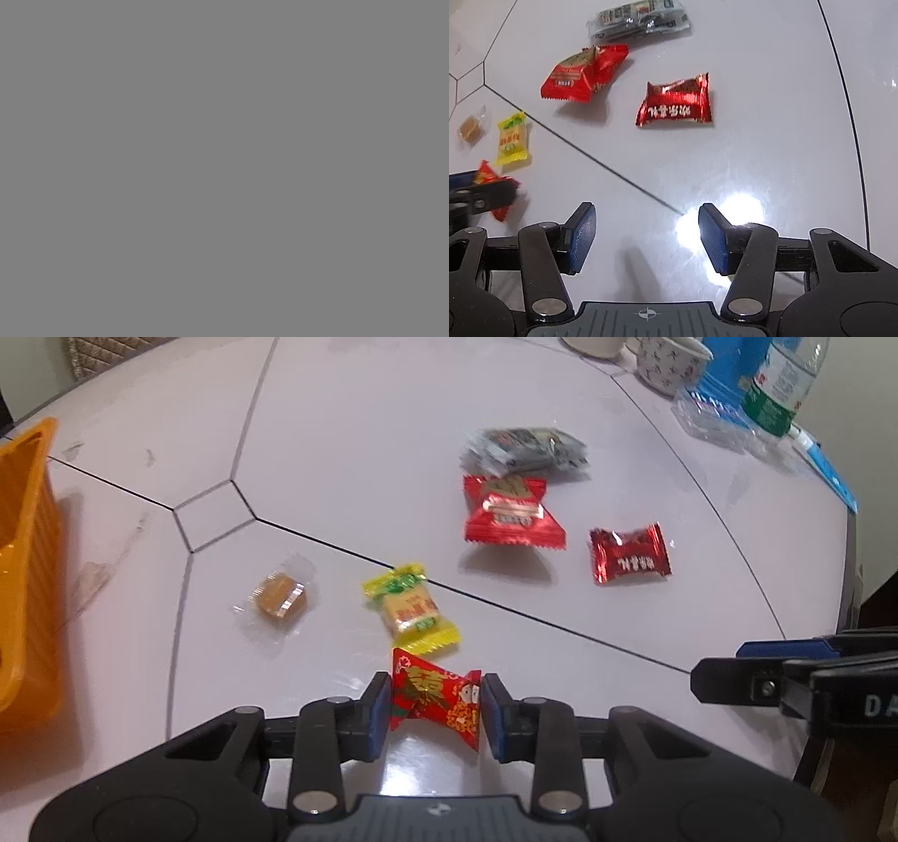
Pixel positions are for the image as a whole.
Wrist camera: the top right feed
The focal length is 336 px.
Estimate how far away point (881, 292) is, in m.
0.052
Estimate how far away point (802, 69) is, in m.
0.225
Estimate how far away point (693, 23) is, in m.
0.284
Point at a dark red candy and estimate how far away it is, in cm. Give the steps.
Pixel: (677, 103)
Endpoints: (642, 101), (709, 98)
Span in pixels = √((709 - 642)² + (101 - 98)²) = 67 px
True span ≈ 4.9 cm
Distance = focal length · true span / span in pixels = 336 · 4.9 / 67 = 24.6 cm
